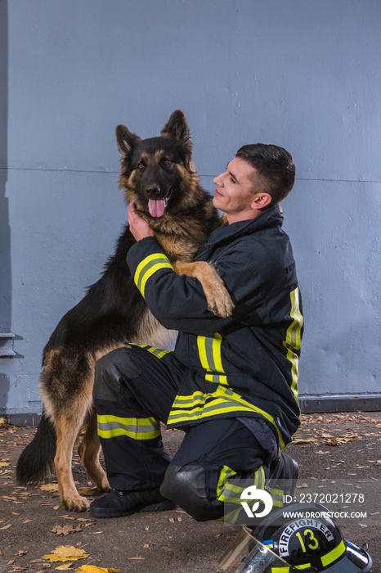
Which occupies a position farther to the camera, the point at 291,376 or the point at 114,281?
the point at 114,281

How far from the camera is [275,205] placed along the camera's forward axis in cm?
233

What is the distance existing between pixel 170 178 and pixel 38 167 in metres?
2.00

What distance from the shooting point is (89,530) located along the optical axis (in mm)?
2326

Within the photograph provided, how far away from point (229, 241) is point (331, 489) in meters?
1.51

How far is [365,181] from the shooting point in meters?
5.26

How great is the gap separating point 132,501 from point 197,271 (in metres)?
1.14

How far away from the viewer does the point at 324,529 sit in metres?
1.65

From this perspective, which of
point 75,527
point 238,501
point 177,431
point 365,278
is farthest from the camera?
point 365,278

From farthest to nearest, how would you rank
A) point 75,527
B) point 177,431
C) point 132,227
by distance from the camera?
point 177,431 > point 132,227 > point 75,527

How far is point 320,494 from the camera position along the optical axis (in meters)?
2.79

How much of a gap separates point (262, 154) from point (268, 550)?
61.4 inches

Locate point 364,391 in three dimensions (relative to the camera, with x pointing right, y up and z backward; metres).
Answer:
(1.73, -1.04, -5.25)

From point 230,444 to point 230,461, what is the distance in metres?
0.06

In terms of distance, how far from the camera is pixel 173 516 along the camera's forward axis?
2480 millimetres

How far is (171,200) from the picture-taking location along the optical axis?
3.17 m

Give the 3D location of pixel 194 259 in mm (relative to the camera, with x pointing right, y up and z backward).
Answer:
(24, 140, -2789)

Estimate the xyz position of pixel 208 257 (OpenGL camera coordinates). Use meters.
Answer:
(0.09, 0.14, -2.47)

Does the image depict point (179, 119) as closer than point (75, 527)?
No

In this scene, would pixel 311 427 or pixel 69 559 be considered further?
pixel 311 427

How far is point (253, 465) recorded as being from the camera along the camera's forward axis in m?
2.05

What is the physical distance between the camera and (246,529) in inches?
69.6

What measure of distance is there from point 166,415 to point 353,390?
3.31 meters
